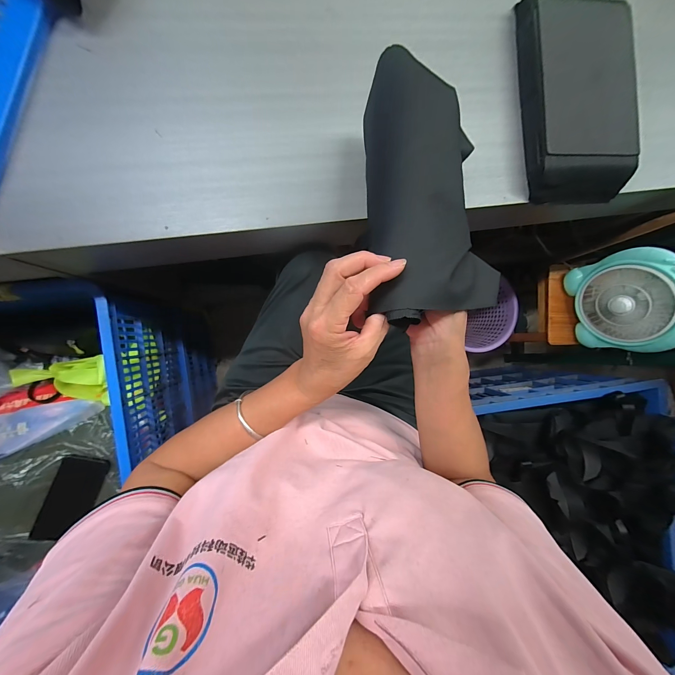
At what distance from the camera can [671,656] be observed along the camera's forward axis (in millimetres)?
732

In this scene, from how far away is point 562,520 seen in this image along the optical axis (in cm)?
64.0

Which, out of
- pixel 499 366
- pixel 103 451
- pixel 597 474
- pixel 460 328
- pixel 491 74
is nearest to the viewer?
pixel 460 328

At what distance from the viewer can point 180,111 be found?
0.377 metres

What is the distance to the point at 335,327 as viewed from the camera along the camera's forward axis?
0.757 ft

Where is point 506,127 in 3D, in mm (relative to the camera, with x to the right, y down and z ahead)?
(259, -321, 437)

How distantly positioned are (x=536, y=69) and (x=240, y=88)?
416 millimetres

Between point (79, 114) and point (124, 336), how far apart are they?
35.3 cm

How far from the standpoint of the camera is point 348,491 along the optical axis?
0.261m

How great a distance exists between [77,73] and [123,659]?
0.571m

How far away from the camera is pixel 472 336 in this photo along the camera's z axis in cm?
103.4

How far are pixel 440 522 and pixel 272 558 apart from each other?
0.132 metres

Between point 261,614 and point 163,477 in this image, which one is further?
point 163,477

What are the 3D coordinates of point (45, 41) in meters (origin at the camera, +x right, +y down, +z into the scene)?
(-0.353, -0.357, 0.345)

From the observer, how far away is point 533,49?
404mm

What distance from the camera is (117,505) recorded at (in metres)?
0.245

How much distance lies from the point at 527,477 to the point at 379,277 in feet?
2.403

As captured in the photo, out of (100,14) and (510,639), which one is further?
(100,14)

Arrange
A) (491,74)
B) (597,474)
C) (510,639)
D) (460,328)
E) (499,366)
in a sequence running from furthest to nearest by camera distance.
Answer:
(499,366)
(597,474)
(491,74)
(460,328)
(510,639)

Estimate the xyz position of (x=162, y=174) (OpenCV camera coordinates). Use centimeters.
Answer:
(-23.0, -21.4, 37.5)

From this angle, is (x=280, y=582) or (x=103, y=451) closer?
(x=280, y=582)

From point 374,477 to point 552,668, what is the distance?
0.150 metres

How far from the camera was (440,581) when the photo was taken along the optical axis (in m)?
0.189
